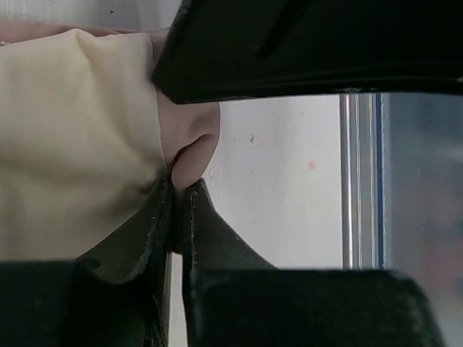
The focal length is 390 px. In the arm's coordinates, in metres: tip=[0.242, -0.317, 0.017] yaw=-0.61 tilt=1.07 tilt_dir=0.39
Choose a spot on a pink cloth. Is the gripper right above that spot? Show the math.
Pink cloth: at (190, 127)
Going straight down, the gripper lands at: (159, 180)
Offset right in the image ≈ -0.002 m
Offset up in the image ≈ 0.022 m
Image right, in the arm's axes = (cos(yaw), sin(yaw)) = (cos(-0.61), sin(-0.61)) = (0.820, -0.573)
Image up, in the arm's axes = (-sin(yaw), cos(yaw)) = (0.573, 0.820)
Move = offset right * image right + offset up * image up = -0.002 * (0.820, -0.573) + 0.022 * (0.573, 0.820) = (0.011, 0.019) m
Goal = tip + move = (0.242, -0.317) + (0.011, 0.019) = (0.253, -0.298) m
Length of the move = sqrt(0.011^2 + 0.019^2) = 0.022 m
Lined up (within 0.02 m)? 0.022 >= 0.02, so no
